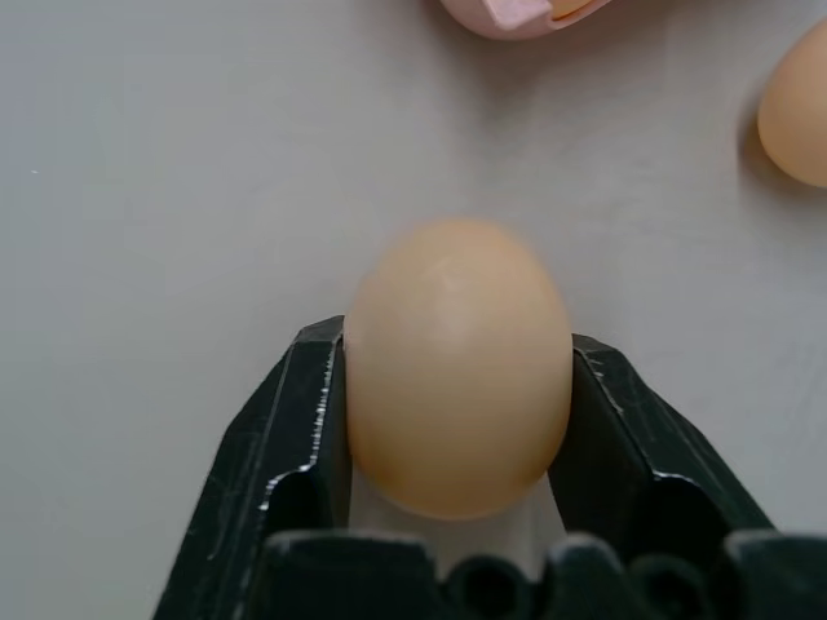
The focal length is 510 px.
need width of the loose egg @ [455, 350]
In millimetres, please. 33 mm.
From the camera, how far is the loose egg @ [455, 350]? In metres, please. 0.070 m.
